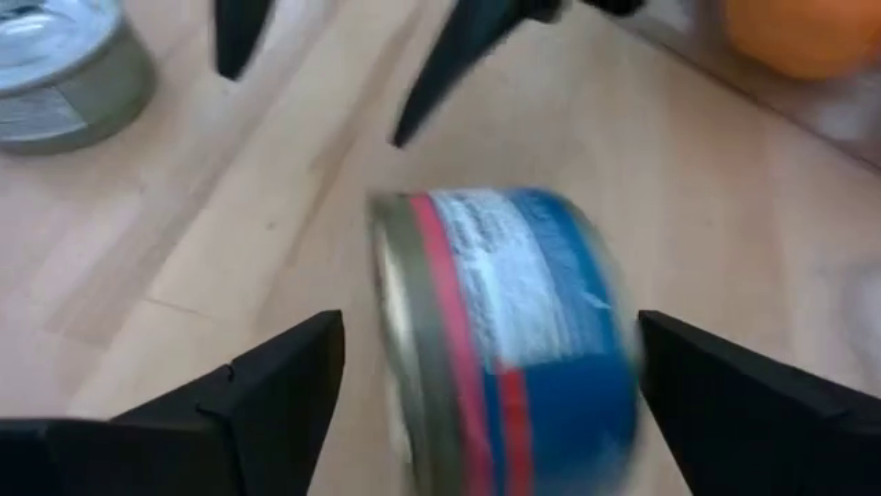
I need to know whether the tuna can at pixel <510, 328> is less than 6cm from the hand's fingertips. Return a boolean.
True

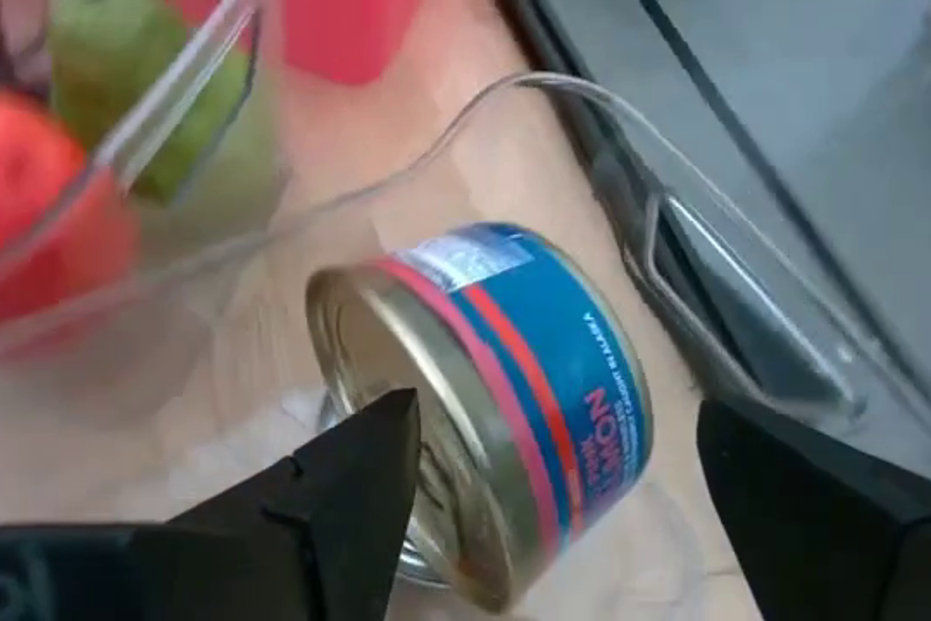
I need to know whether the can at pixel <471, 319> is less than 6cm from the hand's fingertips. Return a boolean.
True

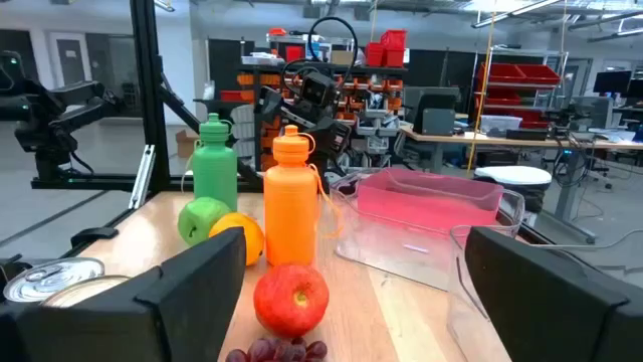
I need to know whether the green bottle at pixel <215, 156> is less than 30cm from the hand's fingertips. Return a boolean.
False

